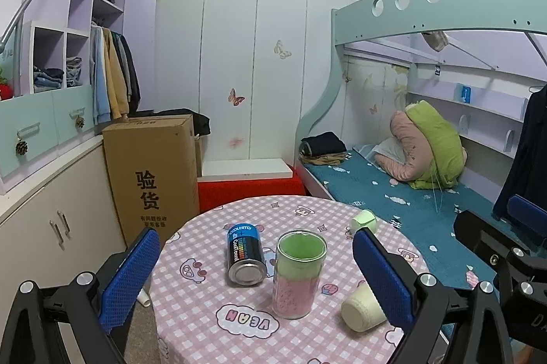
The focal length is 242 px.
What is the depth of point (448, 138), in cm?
127.1
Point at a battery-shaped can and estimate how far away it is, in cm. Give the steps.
Location: (245, 254)
Endpoints: (227, 254), (264, 254)
Span in pixels = 264 - 227 = 37 px
Actual span ≈ 6.3 cm
Depth = focal length × actual span / span in pixels = 242 × 6.3 / 37 = 41.2 cm
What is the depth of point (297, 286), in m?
0.288
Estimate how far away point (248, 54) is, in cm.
168.9
